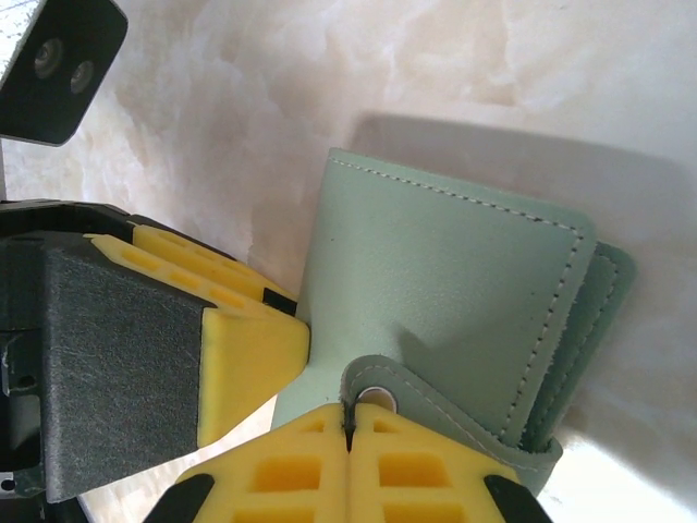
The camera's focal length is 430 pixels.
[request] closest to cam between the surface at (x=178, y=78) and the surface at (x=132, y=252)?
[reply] surface at (x=132, y=252)
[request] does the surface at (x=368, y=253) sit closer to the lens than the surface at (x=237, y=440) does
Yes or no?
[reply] Yes.
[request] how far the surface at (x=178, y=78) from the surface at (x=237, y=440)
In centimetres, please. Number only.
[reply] 16.1
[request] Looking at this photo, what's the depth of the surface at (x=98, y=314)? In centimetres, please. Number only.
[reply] 9.2
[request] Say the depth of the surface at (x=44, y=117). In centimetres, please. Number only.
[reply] 10.8
